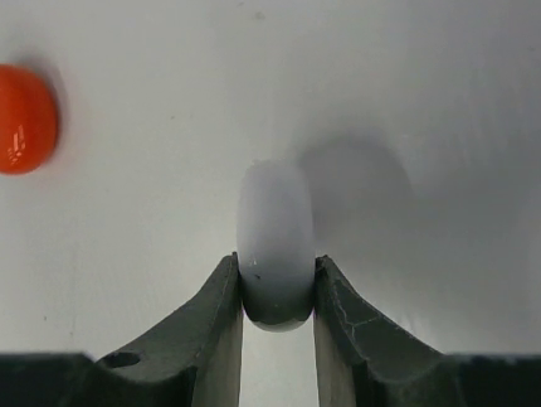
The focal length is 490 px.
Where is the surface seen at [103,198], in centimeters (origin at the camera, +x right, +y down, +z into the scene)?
(-7.2, -0.2, 21.6)

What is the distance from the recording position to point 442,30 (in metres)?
0.132

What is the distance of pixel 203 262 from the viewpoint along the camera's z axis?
0.192 metres

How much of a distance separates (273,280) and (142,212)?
9.9cm

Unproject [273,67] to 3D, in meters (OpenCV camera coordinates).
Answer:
(0.001, -0.044, 0.161)

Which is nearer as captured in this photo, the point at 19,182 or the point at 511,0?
the point at 511,0

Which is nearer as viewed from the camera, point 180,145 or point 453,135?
point 453,135

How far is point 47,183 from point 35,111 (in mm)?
38

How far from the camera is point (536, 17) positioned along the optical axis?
0.394 ft

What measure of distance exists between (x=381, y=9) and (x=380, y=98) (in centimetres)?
2.5

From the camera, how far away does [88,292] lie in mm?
232

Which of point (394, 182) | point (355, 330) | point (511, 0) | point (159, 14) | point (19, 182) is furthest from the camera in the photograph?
point (19, 182)

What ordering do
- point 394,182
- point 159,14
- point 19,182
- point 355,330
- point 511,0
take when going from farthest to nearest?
1. point 19,182
2. point 159,14
3. point 394,182
4. point 511,0
5. point 355,330

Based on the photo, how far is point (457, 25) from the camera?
130mm

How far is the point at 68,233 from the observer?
0.232 metres

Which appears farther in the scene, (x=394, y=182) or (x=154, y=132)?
(x=154, y=132)

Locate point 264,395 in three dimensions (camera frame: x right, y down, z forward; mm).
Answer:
(-2, 74, 187)

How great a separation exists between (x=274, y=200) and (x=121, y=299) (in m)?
0.121

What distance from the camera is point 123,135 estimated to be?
7.98 inches

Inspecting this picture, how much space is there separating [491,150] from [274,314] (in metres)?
0.073

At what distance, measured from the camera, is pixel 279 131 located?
164mm

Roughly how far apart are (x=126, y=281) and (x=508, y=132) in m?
0.164

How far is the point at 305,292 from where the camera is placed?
0.127 meters
